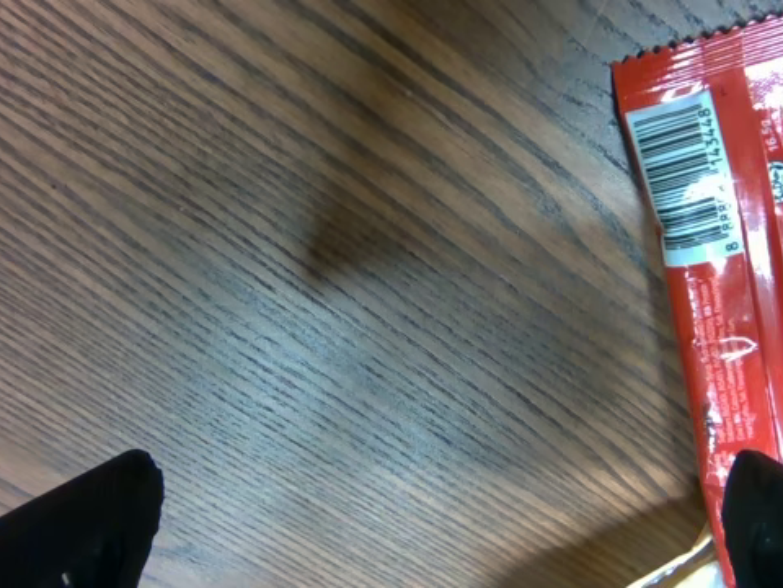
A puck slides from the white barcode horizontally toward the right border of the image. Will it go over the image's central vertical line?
no

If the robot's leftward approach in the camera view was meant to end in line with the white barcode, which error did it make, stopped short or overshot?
overshot

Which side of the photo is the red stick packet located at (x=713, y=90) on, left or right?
right

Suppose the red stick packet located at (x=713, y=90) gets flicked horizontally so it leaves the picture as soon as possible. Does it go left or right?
right

